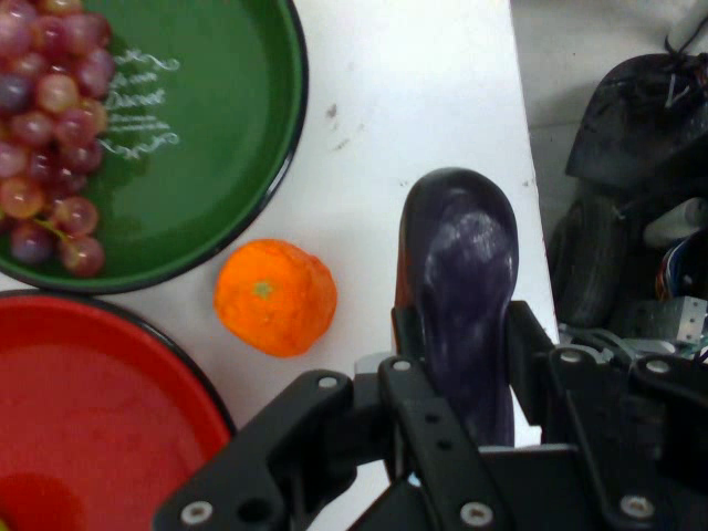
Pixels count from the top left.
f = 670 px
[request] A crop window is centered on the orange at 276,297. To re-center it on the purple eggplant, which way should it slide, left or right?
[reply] right
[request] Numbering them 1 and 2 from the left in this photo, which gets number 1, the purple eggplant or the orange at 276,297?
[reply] the orange
